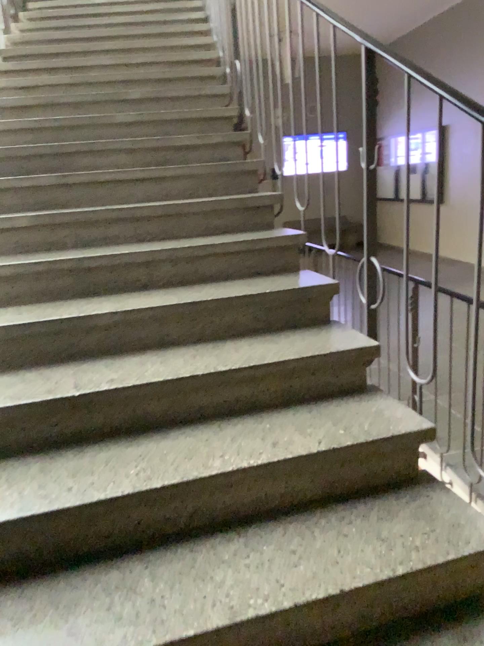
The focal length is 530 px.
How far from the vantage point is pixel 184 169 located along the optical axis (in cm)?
273

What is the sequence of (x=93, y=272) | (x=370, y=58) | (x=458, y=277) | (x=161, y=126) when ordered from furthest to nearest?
1. (x=161, y=126)
2. (x=93, y=272)
3. (x=370, y=58)
4. (x=458, y=277)

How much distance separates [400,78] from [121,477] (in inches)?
51.8

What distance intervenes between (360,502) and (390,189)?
0.88m

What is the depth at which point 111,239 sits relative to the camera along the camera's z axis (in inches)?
91.3

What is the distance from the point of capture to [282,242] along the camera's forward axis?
87.8 inches

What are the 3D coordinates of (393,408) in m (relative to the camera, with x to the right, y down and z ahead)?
(0.47, 0.29, 1.64)

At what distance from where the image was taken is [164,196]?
2504 millimetres

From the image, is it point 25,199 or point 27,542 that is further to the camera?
point 25,199

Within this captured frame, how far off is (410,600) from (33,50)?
444 cm

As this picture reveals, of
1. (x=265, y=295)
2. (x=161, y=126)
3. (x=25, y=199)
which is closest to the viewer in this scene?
(x=265, y=295)

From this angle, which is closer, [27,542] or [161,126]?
[27,542]

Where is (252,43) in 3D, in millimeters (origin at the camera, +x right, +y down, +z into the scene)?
(57, -1380, 2693)

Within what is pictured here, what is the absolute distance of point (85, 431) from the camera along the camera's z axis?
62.7 inches

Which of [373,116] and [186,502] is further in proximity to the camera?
[373,116]

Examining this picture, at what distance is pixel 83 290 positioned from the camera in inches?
80.9

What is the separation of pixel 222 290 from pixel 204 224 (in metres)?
0.55

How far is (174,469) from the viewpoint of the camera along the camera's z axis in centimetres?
136

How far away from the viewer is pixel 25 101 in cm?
333

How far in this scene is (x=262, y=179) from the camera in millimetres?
2736

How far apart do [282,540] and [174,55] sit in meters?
3.65

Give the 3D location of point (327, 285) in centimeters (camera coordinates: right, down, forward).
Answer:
(33, -12, 201)

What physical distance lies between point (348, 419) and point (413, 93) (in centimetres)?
94
